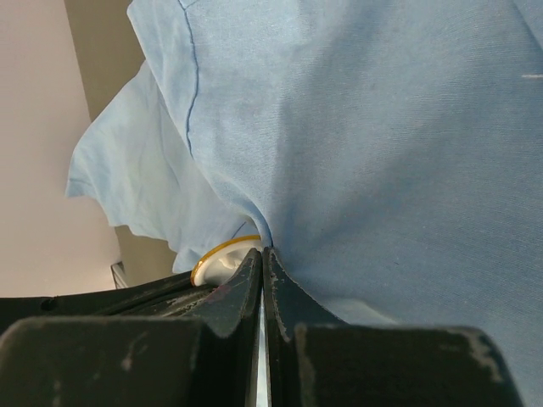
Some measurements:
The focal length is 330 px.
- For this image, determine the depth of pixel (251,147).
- 5.8 inches
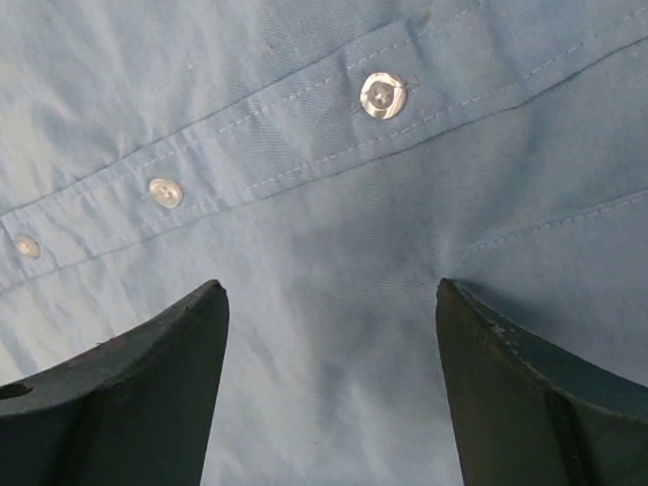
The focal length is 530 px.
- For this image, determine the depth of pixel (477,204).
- 4.8 inches
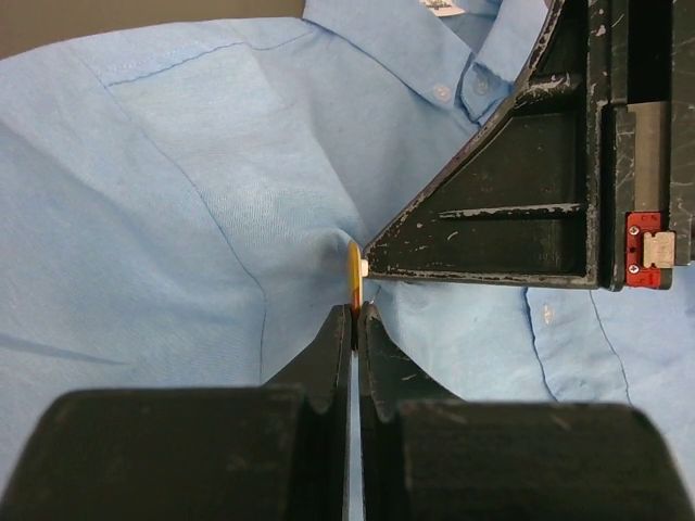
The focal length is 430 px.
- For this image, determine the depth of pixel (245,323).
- 7.2 inches
